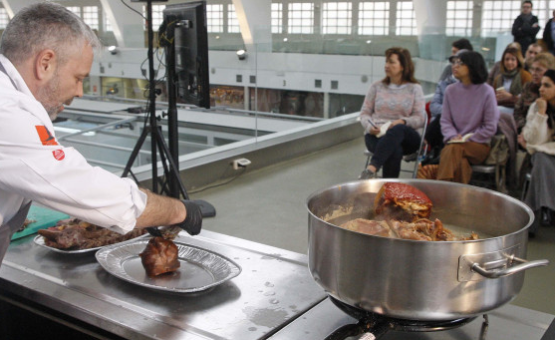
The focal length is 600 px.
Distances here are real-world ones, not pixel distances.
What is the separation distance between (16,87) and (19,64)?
0.23 ft

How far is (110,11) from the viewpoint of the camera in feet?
66.3

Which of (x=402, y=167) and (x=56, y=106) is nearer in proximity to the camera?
(x=56, y=106)

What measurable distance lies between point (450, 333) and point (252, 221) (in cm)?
344

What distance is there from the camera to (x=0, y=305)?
7.76 ft

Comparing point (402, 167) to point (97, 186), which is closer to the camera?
point (97, 186)

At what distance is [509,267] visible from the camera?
128 cm

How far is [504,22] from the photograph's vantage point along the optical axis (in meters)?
22.9

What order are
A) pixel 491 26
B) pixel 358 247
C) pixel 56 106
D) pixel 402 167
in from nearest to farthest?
1. pixel 358 247
2. pixel 56 106
3. pixel 402 167
4. pixel 491 26

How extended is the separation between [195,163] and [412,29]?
7.44 meters

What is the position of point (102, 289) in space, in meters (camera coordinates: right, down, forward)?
(-0.52, 0.36, 1.78)

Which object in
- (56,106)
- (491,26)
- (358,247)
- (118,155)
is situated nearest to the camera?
(358,247)

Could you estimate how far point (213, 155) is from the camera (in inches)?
245

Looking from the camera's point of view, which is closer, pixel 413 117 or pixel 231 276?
pixel 231 276

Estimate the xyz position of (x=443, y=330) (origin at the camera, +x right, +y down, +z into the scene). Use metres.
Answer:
(0.40, 0.39, 1.45)

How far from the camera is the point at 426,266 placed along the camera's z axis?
1.26m

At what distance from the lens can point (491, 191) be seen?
65.8 inches

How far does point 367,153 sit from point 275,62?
2247mm

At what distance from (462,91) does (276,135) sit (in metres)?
2.49

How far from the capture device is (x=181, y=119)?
6.65 metres

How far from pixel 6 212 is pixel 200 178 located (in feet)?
14.5

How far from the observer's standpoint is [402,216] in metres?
1.68

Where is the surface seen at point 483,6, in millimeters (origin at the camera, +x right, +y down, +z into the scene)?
(7731, -6123, 22825)
